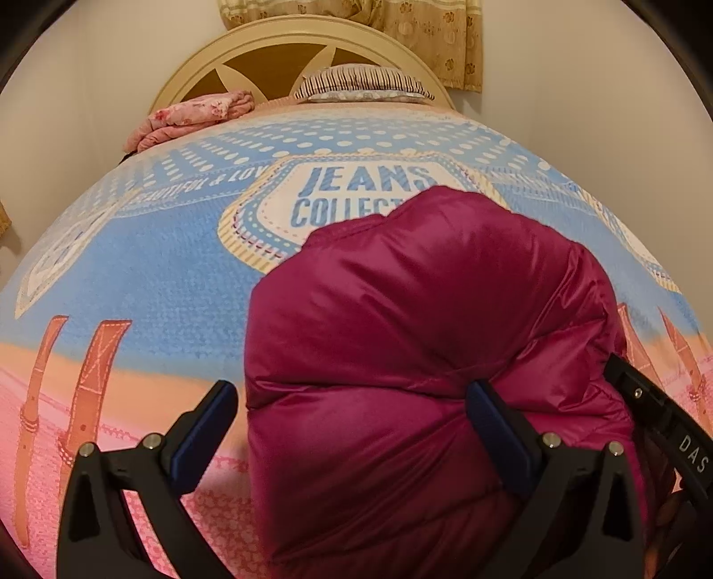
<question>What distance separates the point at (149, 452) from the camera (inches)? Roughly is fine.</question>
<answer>That's 2 inches.</answer>
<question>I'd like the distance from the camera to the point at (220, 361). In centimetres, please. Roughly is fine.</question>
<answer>Close to 16 centimetres.</answer>
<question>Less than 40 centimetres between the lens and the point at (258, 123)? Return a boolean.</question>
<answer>False</answer>
